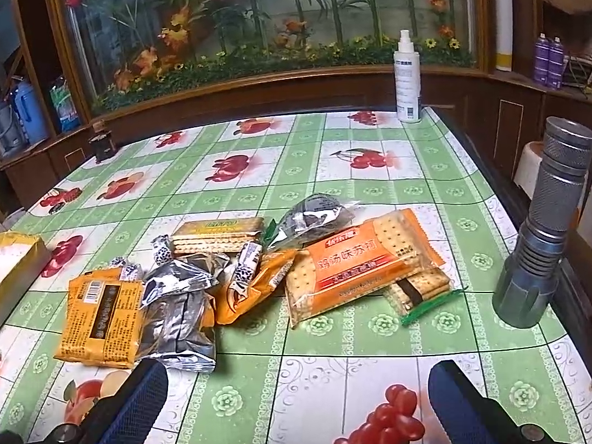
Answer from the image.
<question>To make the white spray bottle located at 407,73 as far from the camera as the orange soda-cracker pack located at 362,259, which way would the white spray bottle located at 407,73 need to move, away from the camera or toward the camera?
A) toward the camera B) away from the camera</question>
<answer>A)</answer>
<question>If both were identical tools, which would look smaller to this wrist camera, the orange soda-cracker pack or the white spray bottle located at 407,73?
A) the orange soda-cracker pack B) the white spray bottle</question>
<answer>B)</answer>
